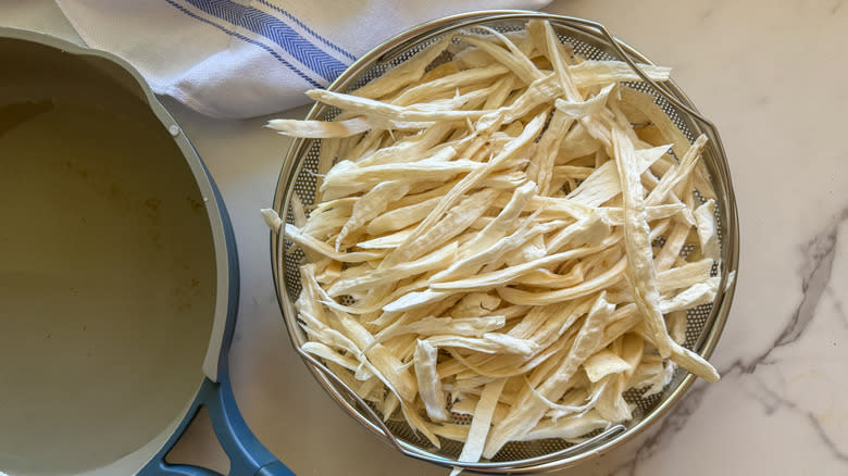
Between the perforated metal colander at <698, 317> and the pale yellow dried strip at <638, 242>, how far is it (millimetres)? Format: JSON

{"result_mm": 71}

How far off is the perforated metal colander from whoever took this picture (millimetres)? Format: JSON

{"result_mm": 411}

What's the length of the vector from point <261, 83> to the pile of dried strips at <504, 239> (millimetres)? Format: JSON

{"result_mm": 168}

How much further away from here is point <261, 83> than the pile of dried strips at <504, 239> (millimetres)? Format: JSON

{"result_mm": 65}

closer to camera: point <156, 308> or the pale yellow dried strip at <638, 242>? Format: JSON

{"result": "pale yellow dried strip at <638, 242>"}

